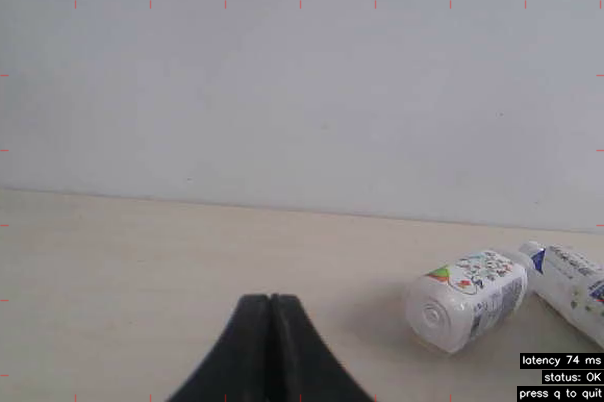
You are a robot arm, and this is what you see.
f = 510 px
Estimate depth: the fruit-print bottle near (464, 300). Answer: Its depth is about 45.3 cm.
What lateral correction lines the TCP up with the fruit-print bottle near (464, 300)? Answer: It comes to 17.0 cm to the right.
